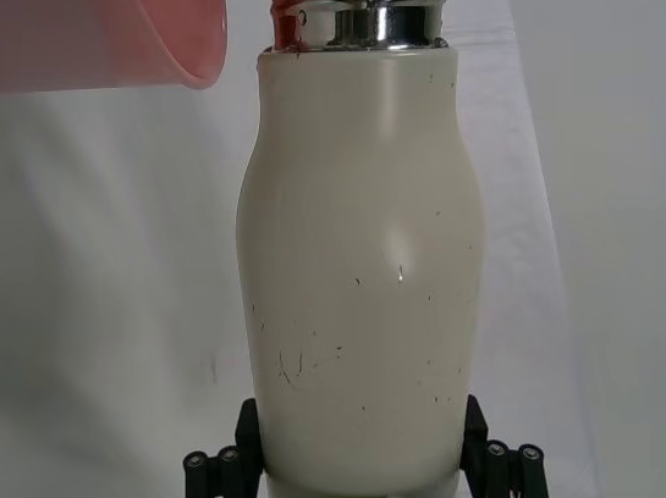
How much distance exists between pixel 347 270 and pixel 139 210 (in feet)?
0.565

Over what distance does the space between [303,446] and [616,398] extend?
2.114ft

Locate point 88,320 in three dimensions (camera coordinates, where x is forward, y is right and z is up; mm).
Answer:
(200, -101, -30)

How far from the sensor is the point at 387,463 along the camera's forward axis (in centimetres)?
13.8

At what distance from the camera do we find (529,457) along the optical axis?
14.4cm

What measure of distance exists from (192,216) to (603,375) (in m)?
0.595

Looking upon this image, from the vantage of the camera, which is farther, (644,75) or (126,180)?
(644,75)

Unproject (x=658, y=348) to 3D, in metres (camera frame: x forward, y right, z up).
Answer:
(0.632, 0.437, -0.134)

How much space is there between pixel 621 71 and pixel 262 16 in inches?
19.56

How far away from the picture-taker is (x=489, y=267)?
0.530 m

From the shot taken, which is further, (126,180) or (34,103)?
(126,180)

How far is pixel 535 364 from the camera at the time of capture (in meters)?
0.494

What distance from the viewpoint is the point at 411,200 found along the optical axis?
0.110m

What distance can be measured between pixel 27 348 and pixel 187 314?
0.125 meters

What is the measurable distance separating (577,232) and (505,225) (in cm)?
19.1

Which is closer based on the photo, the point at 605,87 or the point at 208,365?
the point at 208,365

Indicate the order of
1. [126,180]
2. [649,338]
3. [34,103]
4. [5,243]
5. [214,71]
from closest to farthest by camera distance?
[214,71] < [5,243] < [34,103] < [126,180] < [649,338]

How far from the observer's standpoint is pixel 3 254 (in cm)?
16.1

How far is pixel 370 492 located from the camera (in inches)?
5.53

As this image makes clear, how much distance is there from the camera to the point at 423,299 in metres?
0.118

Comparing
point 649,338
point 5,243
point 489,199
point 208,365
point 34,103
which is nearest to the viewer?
point 5,243

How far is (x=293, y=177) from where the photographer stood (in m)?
0.113

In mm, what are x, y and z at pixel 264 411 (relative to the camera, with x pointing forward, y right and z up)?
(146, -21, -50)
